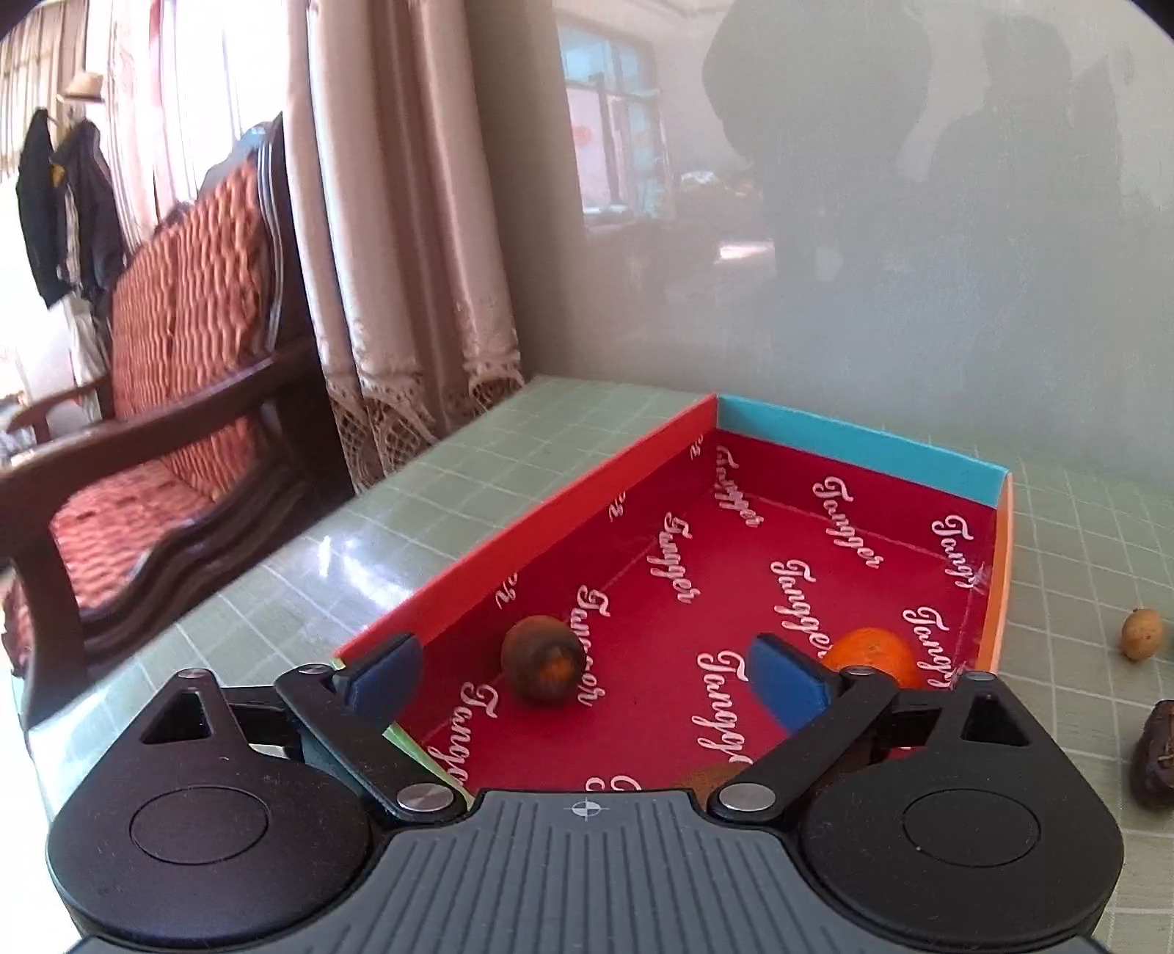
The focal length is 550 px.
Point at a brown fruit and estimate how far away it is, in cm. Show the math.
Location: (544, 660)
Edges: (510, 628), (572, 690)
Apparent size = sqrt((572 - 510)**2 + (690 - 628)**2) = 88 px
Actual size ~ 3.3 cm
Depth = focal length * actual size / apparent size = 550 * 3.3 / 88 = 20.6 cm
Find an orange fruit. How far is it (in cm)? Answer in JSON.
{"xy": [874, 647], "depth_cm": 16.4}
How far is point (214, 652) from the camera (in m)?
0.23
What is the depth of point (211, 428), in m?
0.48
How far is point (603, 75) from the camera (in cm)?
39.0
